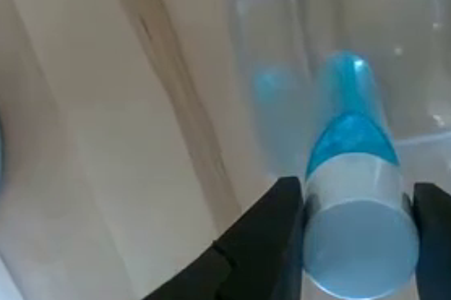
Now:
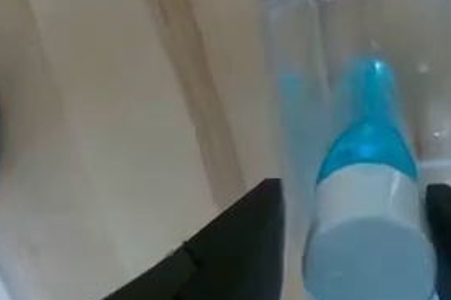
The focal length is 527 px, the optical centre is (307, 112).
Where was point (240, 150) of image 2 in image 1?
[226, 149]
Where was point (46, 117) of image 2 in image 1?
[45, 129]
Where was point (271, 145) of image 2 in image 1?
[254, 143]
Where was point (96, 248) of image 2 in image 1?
[99, 249]
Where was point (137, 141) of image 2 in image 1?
[130, 147]
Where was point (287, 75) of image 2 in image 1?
[264, 77]
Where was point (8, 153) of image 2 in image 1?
[13, 164]
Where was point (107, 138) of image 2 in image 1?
[103, 145]
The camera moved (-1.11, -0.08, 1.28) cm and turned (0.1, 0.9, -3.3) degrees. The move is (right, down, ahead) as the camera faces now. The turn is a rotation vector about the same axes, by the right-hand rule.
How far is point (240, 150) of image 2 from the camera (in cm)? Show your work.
In image 1: (226, 149)
Lens distortion: small
Without the rotation = (226, 149) rotated by (-0.1, -0.9, 3.3) degrees = (215, 145)
Disparity in x = 215 - 240 = -25 px
Pixels from centre = 215 - 307 = -92 px
Depth = (focal length × move right - pixels from centre × move ahead) / disparity = (527 × (-1.11) - (-92) × 1.28) / (-25) = (-584.97 - (-117.76)) / (-25) = -467.21 / (-25) = 18.7 cm
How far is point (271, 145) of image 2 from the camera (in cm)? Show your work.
In image 1: (254, 143)
Lens distortion: small
Without the rotation = (254, 143) rotated by (-0.1, -0.9, 3.3) degrees = (244, 141)
Disparity in x = 244 - 271 = -27 px
Pixels from centre = 244 - 307 = -63 px
Depth = (focal length × move right - pixels from centre × move ahead) / disparity = (527 × (-1.11) - (-63) × 1.28) / (-27) = (-584.97 - (-80.64)) / (-27) = -504.33 / (-27) = 18.7 cm
